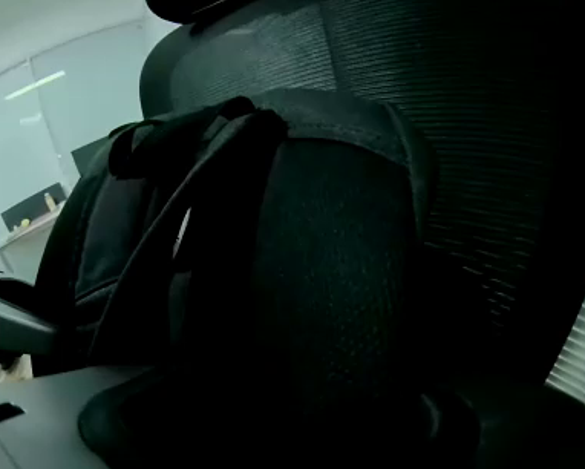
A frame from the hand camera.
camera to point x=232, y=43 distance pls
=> Point x=232, y=43 sits about 0.216 m away.
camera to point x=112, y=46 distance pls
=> Point x=112, y=46 sits about 1.601 m away.
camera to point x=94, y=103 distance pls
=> Point x=94, y=103 sits about 1.730 m away.
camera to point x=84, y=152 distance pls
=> Point x=84, y=152 sits about 1.780 m away.
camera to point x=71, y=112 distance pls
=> Point x=71, y=112 sits about 1.626 m away.
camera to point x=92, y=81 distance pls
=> Point x=92, y=81 sits about 1.639 m away.
